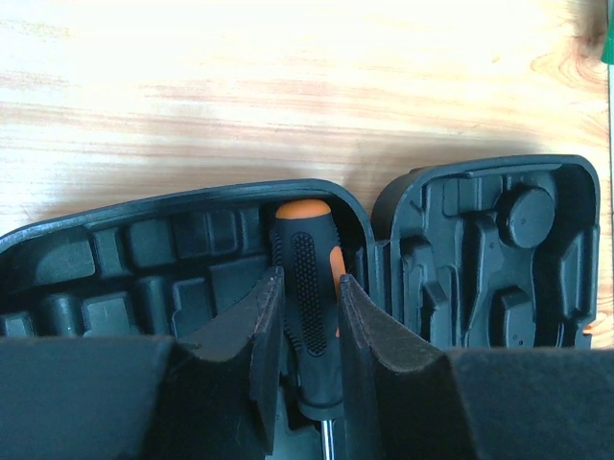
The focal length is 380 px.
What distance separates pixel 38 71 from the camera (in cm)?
13.0

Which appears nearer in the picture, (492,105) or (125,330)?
(125,330)

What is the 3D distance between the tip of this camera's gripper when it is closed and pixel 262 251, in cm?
2.7

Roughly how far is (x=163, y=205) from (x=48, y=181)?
0.046 metres

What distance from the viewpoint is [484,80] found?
206mm

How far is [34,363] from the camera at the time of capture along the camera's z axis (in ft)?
0.106

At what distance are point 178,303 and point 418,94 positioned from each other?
0.153 meters

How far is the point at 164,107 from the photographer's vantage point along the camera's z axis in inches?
5.80

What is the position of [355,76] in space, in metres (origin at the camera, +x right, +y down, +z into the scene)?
(0.020, -0.074, 0.176)

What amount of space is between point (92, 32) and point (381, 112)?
0.411ft

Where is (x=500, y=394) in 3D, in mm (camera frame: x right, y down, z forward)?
(16, 13, 31)

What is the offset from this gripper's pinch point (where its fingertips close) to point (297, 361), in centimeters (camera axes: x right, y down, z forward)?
(-0.6, 3.7, 1.2)

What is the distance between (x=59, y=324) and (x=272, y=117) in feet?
0.382

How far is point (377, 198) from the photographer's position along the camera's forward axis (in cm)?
18.8

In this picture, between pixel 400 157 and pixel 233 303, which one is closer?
pixel 233 303

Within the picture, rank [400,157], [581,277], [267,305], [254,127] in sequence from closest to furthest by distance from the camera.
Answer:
1. [267,305]
2. [254,127]
3. [400,157]
4. [581,277]

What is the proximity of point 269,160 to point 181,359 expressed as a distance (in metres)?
0.135

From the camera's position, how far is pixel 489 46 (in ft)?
0.669

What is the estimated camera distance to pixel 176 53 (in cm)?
14.6

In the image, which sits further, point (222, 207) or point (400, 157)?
point (400, 157)

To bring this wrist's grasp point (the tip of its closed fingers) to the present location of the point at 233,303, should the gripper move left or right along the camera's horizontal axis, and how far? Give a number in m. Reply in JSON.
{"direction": "left", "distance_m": 0.033}

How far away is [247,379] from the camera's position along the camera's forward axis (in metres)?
0.069

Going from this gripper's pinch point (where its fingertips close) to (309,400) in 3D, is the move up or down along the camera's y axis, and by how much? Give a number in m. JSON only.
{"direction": "down", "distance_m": 0.054}

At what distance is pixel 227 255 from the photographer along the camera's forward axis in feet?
0.516

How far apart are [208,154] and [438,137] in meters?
0.121

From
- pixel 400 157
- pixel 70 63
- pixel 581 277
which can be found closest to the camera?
pixel 70 63

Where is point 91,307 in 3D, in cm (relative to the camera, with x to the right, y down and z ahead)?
(-8.2, 2.7, 13.8)
